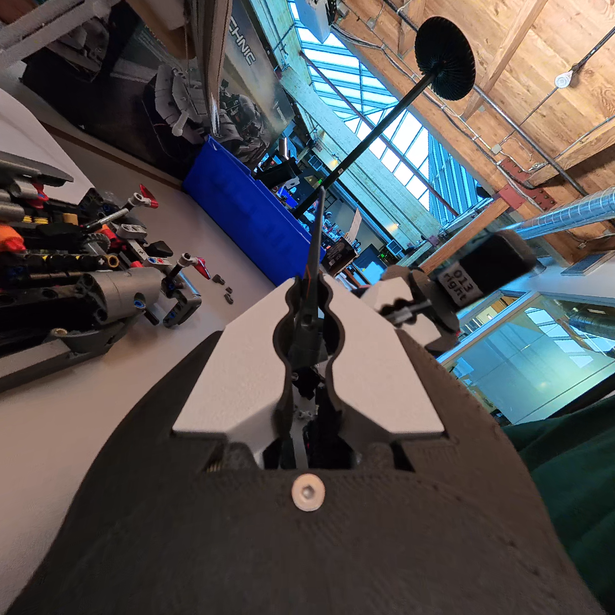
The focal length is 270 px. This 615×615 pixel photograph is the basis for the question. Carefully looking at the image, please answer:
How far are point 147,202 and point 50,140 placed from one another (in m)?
0.157

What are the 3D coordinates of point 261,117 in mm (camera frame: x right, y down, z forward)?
(-96, -396, 560)

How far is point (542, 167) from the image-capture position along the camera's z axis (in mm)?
3377

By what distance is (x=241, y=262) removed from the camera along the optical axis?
463 mm

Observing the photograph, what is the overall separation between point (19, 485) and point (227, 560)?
0.112 metres

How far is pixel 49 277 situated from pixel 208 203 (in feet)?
1.342

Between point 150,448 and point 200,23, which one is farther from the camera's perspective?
point 200,23

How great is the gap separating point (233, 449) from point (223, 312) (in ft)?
0.831

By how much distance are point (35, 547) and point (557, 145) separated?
15.646ft

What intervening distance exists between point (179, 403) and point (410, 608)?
6.0 cm

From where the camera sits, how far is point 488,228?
4.753m

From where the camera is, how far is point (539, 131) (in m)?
3.220

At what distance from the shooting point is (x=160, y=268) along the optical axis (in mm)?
213

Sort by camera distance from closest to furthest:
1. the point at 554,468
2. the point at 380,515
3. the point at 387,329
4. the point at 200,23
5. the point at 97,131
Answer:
the point at 380,515 → the point at 387,329 → the point at 200,23 → the point at 554,468 → the point at 97,131

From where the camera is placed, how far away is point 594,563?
0.218m

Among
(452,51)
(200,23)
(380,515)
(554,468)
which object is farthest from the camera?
(452,51)

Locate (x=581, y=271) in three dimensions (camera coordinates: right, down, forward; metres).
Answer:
(3.360, -0.436, 3.281)

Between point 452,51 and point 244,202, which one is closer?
point 244,202

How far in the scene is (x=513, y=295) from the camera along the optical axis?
175.61 inches

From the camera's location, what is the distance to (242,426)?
65mm

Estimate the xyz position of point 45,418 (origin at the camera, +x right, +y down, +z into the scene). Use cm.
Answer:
(-11.4, 4.8, 11.9)

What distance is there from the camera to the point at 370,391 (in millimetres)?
72

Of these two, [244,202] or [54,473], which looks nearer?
[54,473]
